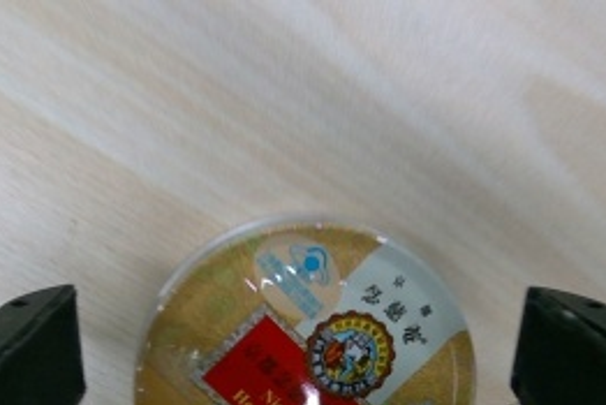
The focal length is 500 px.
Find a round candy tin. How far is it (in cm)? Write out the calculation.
Position in the image: (306, 376)
Opposite edges: (137, 384), (473, 384)
Size in the image = 473 - 137 = 336 px
True size ≈ 6.8 cm
Distance = focal length × true size / size in the image = 500 × 6.8 / 336 = 10.1 cm
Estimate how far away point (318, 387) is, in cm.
10.1
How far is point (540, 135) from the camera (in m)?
0.121
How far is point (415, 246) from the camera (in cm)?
12.3
